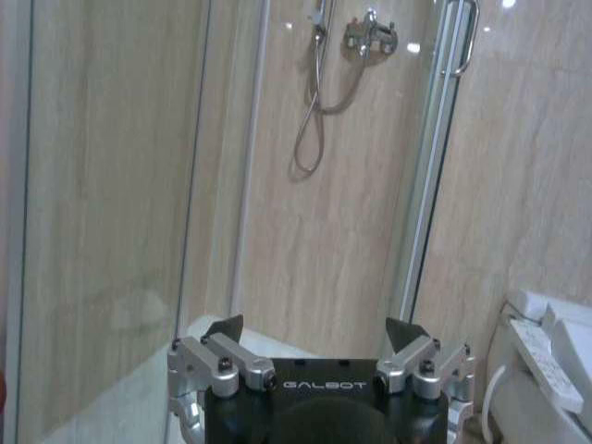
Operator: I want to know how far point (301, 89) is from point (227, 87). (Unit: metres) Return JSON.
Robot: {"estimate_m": 0.32}
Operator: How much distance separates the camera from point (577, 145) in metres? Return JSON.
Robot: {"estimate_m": 1.11}
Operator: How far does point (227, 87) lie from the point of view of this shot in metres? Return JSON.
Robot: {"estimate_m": 1.31}
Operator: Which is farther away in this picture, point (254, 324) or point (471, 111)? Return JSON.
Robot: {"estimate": "point (254, 324)"}
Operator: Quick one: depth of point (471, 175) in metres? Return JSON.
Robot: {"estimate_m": 1.18}
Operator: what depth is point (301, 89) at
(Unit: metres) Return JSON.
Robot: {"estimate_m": 1.28}
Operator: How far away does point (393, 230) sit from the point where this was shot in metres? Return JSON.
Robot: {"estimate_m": 1.24}
